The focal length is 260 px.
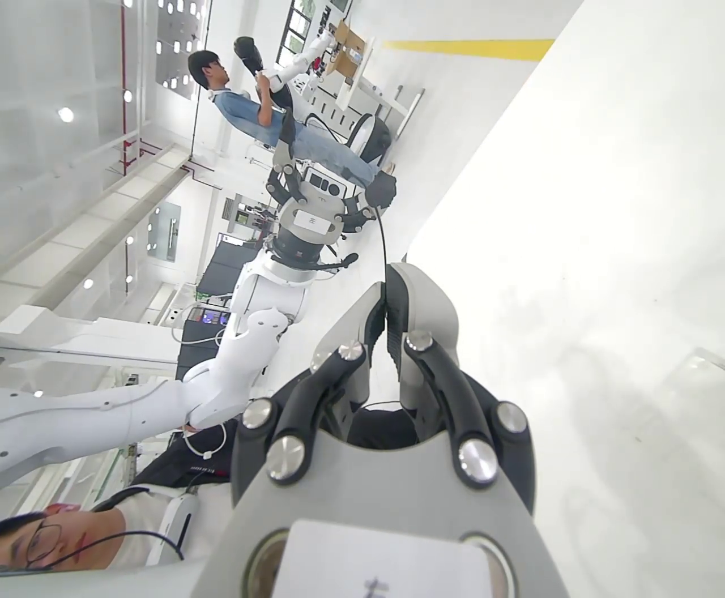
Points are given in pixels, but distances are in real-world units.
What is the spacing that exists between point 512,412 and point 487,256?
354mm

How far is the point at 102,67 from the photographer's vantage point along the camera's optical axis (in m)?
4.009

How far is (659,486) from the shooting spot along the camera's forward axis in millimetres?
193

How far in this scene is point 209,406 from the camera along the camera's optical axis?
15.61 inches

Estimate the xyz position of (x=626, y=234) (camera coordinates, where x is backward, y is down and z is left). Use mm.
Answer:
(-255, -46, -245)

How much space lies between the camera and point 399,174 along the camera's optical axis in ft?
7.680

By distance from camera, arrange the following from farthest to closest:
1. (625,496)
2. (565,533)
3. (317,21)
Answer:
(317,21)
(565,533)
(625,496)

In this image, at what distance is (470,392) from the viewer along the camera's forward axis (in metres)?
0.072

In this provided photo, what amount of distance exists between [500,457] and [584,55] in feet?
1.704

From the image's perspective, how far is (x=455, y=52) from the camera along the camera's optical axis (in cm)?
207.5

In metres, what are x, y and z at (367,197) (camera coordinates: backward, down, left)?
(-0.294, -0.096, 0.020)

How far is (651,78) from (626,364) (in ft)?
1.011

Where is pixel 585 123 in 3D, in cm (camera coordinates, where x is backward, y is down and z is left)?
(-32.2, -19.9, -25.6)

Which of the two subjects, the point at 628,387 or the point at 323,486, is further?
the point at 628,387

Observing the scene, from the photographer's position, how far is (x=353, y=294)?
8.137ft

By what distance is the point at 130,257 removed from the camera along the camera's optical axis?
516.0cm

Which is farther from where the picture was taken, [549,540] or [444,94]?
[444,94]

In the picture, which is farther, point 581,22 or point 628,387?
point 581,22

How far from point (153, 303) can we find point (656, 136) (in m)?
7.150

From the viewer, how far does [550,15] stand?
52.35 inches

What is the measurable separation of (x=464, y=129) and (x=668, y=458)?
1901 millimetres

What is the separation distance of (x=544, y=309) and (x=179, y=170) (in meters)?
7.558

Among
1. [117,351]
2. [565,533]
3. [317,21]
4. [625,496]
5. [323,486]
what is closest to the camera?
[323,486]
